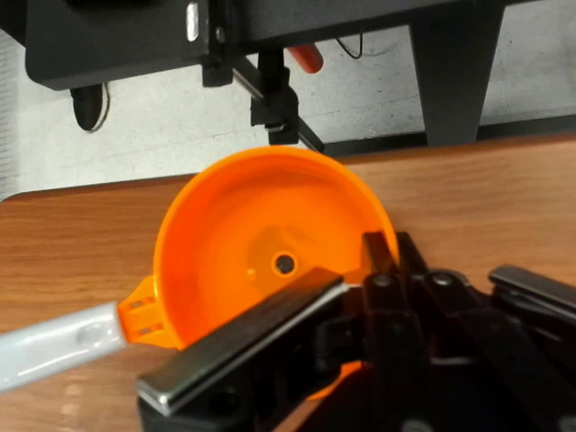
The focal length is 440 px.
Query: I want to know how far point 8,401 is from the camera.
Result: around 26.1 cm
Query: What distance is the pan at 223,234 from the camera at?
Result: around 20.0 cm
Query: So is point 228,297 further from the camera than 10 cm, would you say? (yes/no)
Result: yes
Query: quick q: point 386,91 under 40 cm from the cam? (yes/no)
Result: no
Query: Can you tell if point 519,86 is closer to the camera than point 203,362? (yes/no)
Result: no
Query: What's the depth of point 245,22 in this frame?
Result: around 25.9 cm
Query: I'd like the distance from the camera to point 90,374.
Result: around 24.4 cm
